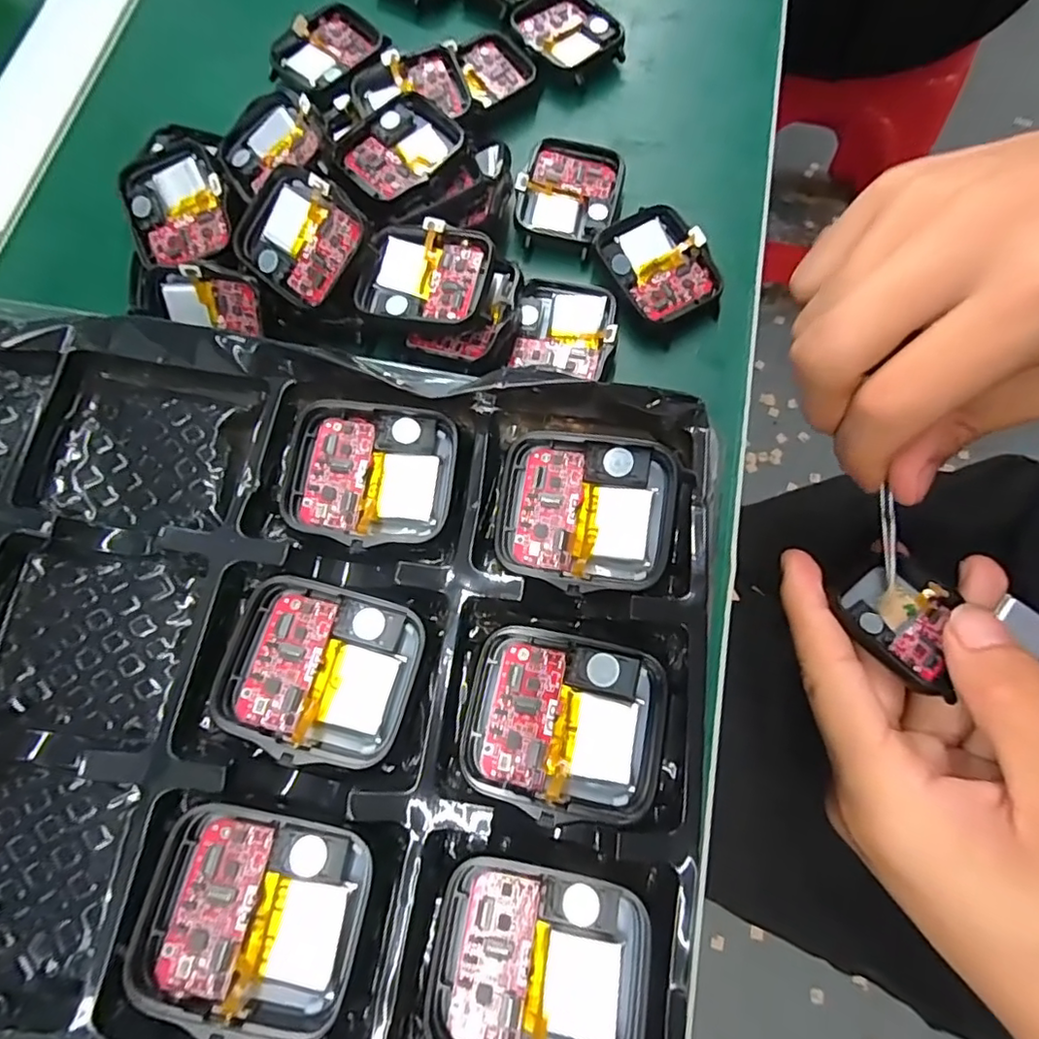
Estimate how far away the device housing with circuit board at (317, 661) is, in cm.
13.2
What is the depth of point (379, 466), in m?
0.145
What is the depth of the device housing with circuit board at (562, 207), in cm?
21.9
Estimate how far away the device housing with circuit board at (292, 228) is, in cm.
19.2
